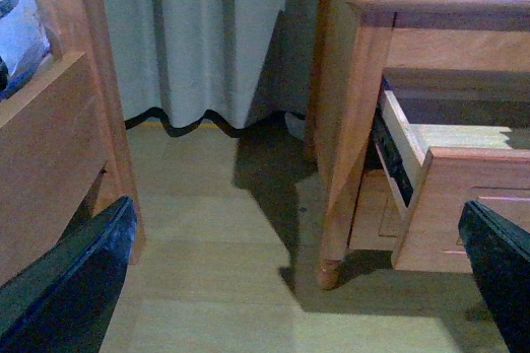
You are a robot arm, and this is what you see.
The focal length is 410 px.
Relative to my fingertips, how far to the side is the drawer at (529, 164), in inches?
7.5 inches right
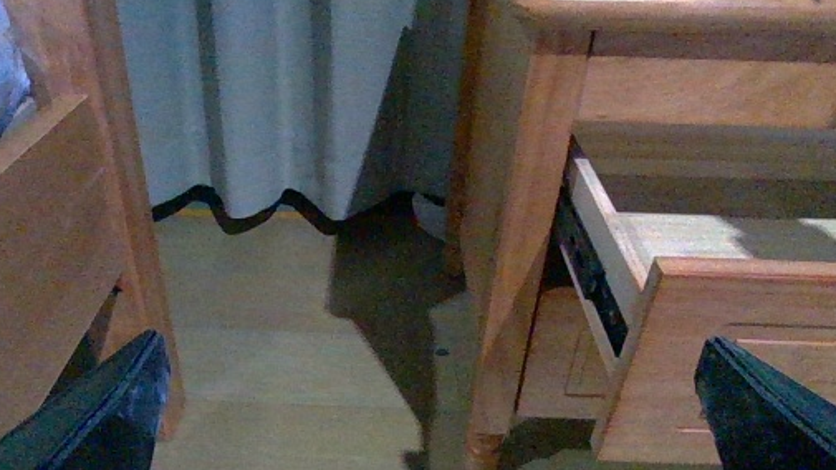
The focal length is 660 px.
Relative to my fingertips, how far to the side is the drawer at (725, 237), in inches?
8.7 inches right
